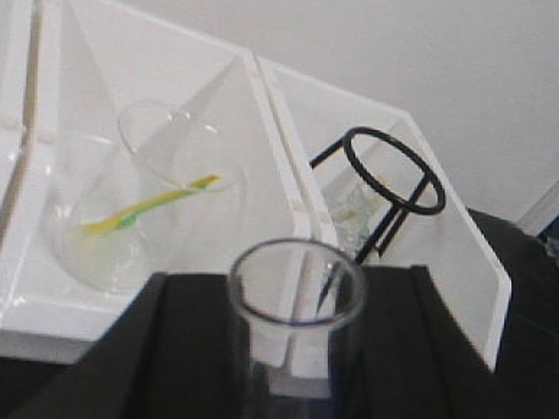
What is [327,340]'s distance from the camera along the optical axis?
95mm

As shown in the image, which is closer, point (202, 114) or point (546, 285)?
point (202, 114)

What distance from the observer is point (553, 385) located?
638mm

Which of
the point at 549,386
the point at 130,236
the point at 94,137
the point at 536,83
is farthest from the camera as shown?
the point at 536,83

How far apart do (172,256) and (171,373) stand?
36.1 centimetres

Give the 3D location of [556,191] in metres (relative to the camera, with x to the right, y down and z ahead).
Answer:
(0.312, -0.020, 0.810)

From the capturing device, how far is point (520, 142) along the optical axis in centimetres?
74.9

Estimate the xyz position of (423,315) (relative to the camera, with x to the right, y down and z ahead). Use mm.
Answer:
(20, 15, 100)

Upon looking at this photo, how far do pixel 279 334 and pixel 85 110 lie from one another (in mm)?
419

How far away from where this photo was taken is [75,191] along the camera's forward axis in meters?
0.446

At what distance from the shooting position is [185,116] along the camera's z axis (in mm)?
468

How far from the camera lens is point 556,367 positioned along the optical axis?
66.1 cm

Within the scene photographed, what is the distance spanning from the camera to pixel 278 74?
0.529 meters

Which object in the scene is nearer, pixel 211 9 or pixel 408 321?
pixel 408 321

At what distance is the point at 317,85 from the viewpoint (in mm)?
550

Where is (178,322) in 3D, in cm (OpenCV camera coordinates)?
(-1.4, 1.5, 9.9)

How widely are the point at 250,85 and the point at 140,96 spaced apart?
0.279ft

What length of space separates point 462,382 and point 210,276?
41 millimetres

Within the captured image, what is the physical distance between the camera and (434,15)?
61.0cm

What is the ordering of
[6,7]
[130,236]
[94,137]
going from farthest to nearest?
[94,137] > [130,236] > [6,7]

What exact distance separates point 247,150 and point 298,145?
1.29 inches

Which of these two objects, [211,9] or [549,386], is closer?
[211,9]

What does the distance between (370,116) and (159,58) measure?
0.184 meters
